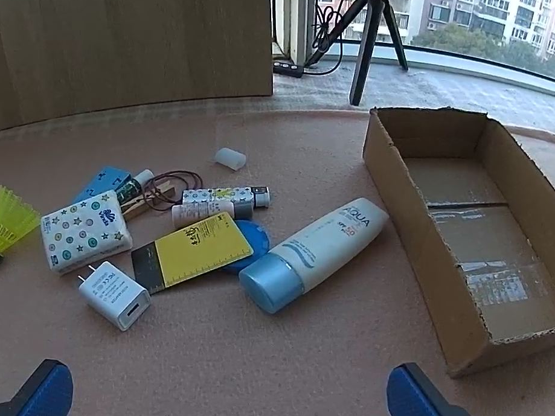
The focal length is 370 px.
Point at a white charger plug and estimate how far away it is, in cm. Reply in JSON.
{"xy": [115, 296], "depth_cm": 27.2}
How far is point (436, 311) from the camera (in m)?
0.253
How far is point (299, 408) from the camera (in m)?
0.235
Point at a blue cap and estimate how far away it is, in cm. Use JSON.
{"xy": [272, 283], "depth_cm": 26.4}
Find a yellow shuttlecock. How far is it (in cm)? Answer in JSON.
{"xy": [3, 229], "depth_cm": 31.7}
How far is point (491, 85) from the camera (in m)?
0.524
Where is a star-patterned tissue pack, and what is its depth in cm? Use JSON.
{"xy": [84, 238], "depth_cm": 30.2}
